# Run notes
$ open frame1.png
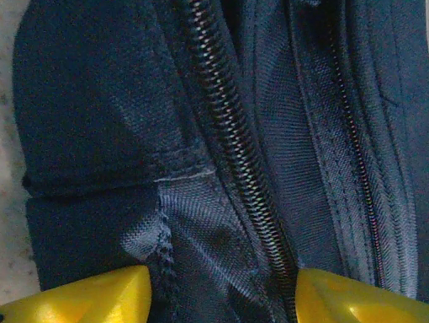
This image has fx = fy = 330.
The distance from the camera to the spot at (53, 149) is 9 centimetres.
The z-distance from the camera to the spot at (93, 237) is 9 centimetres.
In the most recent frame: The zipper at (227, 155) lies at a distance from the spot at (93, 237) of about 4 centimetres.
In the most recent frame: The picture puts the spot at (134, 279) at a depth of 8 centimetres.
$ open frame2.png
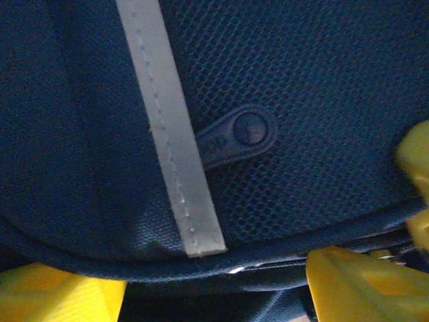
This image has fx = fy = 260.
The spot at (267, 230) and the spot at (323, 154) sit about 3 centimetres from each other.
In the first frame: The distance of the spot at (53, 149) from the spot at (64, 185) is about 1 centimetre.
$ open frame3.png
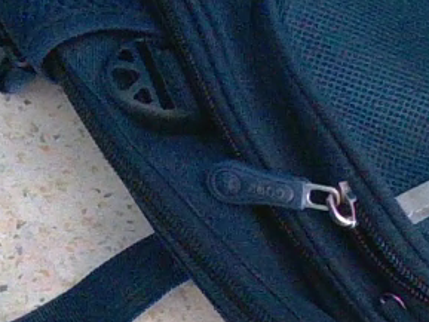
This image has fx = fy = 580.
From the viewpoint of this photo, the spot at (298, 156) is 17 centimetres away.
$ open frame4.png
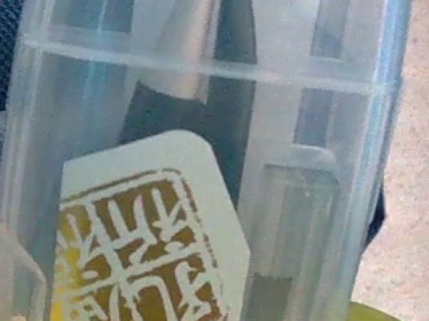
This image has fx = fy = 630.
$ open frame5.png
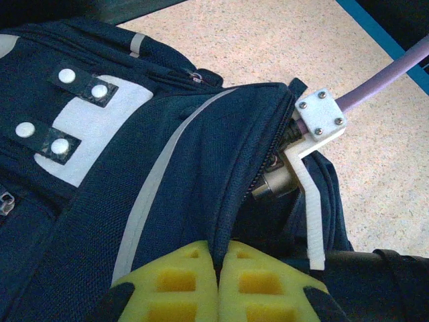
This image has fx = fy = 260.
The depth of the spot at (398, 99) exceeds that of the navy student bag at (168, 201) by 31 centimetres.
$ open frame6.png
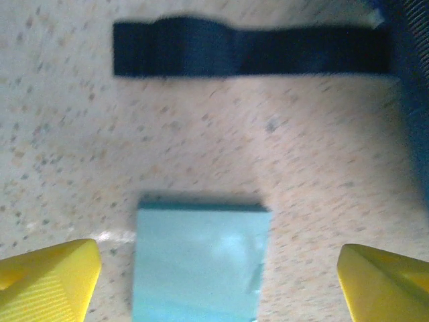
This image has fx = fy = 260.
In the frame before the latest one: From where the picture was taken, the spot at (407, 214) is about 35 centimetres away.
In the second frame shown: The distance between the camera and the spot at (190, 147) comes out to 7 centimetres.
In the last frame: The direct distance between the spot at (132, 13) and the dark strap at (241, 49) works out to 6 centimetres.
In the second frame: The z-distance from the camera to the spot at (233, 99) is 7 centimetres.
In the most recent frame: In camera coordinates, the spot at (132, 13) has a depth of 12 centimetres.
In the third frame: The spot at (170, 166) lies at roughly 18 centimetres from the camera.
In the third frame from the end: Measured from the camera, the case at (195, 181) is 7 centimetres away.
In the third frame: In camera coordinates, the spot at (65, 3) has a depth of 19 centimetres.
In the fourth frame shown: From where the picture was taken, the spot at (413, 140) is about 54 centimetres away.
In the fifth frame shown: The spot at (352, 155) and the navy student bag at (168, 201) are 33 centimetres apart.
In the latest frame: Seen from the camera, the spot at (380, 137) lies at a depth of 17 centimetres.
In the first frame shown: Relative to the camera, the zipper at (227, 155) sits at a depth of 8 centimetres.
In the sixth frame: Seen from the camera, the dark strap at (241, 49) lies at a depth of 13 centimetres.
